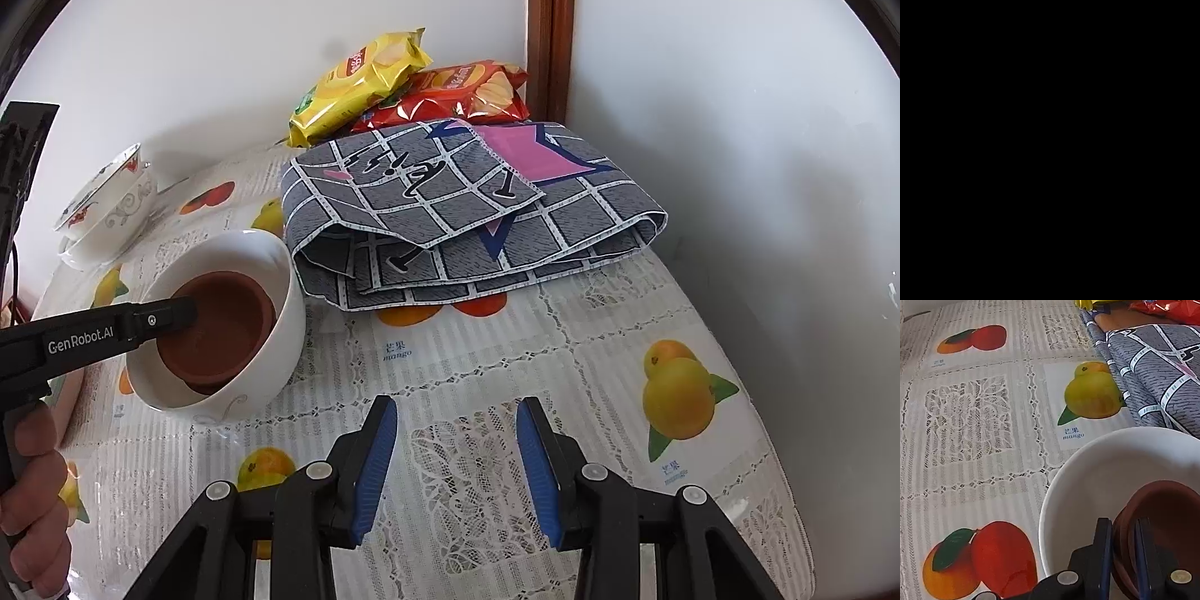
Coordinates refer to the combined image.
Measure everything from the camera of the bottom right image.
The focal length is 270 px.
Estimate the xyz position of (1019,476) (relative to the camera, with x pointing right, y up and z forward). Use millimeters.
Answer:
(-23, -19, 194)

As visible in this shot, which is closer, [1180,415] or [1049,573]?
[1049,573]

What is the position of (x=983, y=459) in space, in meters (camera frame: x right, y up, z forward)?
(-0.053, -0.007, 0.203)

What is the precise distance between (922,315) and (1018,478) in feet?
1.039

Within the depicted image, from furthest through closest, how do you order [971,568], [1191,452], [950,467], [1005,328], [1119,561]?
[1005,328]
[950,467]
[971,568]
[1191,452]
[1119,561]

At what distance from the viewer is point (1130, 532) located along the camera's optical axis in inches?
4.17

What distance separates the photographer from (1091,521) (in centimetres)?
13.7

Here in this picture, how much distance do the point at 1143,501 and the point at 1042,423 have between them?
0.125 meters

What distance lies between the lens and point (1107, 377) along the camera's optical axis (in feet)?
0.779

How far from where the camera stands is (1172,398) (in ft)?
0.545

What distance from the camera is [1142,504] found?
0.115 meters

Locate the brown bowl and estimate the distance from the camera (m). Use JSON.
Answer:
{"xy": [1178, 535], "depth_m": 0.123}

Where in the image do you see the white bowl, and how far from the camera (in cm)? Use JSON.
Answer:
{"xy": [1084, 478], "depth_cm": 13.5}

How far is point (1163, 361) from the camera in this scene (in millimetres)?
180

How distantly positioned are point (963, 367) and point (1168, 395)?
201 mm

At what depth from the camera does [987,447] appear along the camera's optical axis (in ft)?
0.682

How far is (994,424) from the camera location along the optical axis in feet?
0.724

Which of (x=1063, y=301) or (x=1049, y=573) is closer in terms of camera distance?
(x=1049, y=573)

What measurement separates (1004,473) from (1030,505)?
0.032 meters
